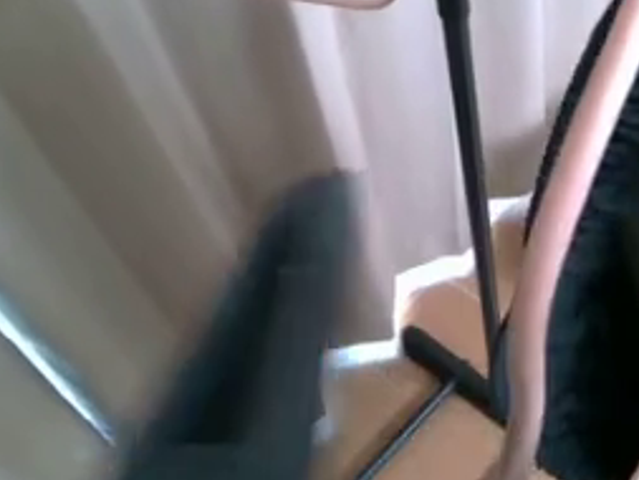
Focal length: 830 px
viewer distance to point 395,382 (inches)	52
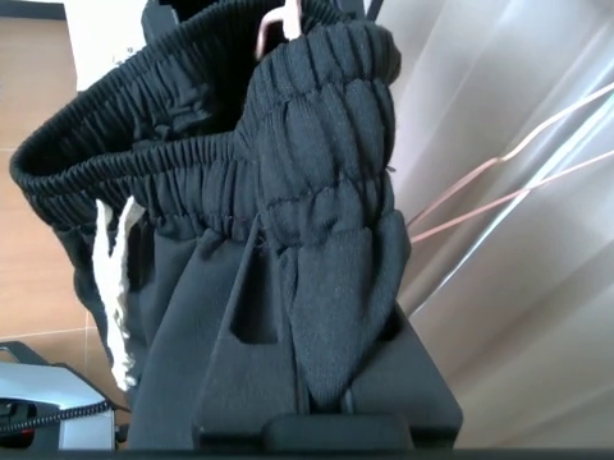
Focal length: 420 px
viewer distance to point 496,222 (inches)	30
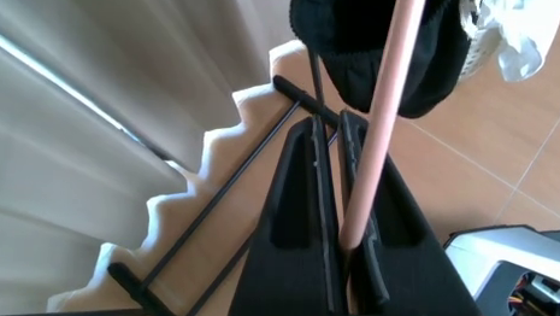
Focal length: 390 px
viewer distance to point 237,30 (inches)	39
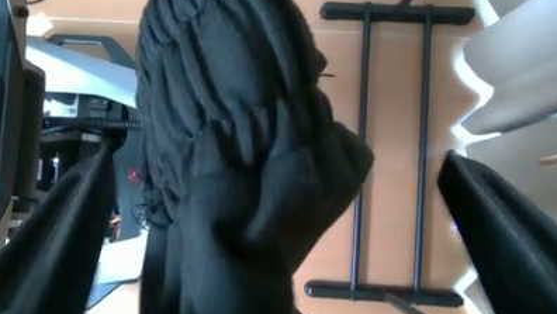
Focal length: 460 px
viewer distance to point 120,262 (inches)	38
